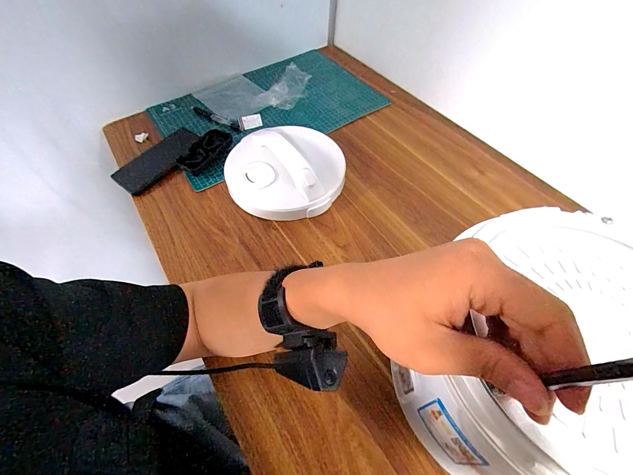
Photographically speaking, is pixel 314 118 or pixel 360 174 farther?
pixel 314 118

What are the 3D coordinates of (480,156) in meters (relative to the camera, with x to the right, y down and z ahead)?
(0.298, -0.147, 0.550)

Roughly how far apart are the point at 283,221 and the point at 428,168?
281 mm

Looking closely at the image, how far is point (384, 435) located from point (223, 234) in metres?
0.340

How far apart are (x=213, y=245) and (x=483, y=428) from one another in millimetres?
392

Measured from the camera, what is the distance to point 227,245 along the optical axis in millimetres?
460

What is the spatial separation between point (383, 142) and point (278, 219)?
26.3 cm

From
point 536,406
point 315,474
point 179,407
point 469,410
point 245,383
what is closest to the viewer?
point 536,406

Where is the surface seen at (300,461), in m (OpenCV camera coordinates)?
(-0.016, 0.229, 0.310)

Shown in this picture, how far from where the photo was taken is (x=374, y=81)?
71.1 centimetres

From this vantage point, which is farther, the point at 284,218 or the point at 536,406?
the point at 284,218

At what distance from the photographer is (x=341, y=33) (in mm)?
797

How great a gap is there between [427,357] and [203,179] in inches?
18.91

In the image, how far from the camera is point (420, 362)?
0.153m

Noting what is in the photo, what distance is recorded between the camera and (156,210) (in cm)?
50.0

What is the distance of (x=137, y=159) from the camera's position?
21.94 inches

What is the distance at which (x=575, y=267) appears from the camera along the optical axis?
21.9 centimetres

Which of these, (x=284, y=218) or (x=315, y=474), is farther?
(x=284, y=218)

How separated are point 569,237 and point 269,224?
1.194ft

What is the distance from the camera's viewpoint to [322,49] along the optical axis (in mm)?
816

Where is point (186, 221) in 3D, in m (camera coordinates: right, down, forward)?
(-0.207, -0.026, 0.484)

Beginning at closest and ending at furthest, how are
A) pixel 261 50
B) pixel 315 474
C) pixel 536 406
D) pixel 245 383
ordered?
1. pixel 536 406
2. pixel 315 474
3. pixel 245 383
4. pixel 261 50

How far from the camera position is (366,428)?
1.064 feet
